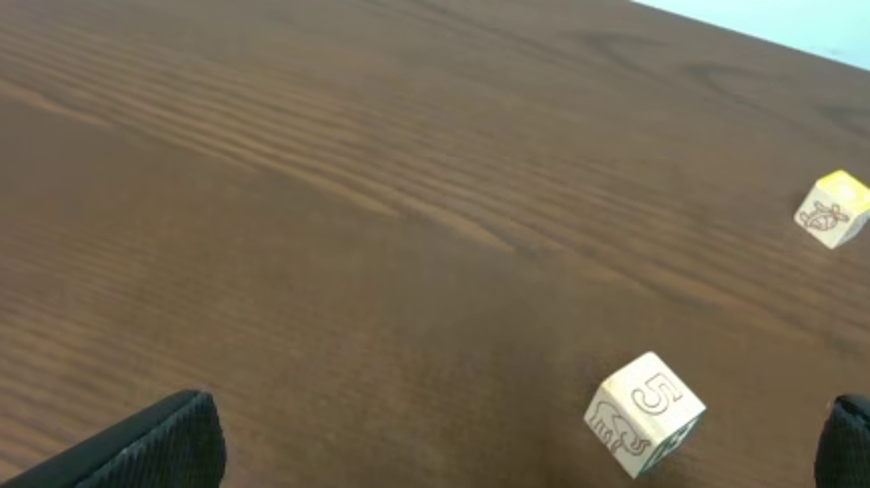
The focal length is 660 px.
- remaining fingertip advance to the cube located at (641,416): 107 millimeters
- the cube located at (641,416) lateral side relative to the gripper: right
